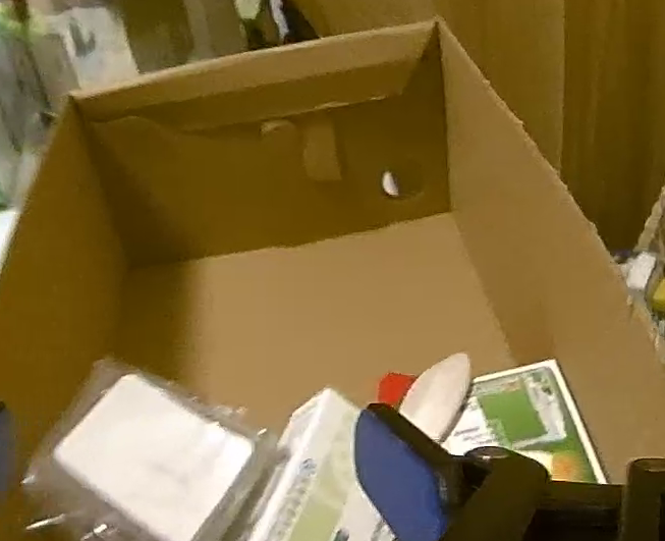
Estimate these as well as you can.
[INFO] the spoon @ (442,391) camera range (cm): 28.9
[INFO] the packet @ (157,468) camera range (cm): 24.3
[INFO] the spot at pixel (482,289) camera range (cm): 41.9
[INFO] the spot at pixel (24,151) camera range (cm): 60.9
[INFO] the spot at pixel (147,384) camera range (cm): 26.9
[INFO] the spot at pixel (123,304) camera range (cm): 44.0
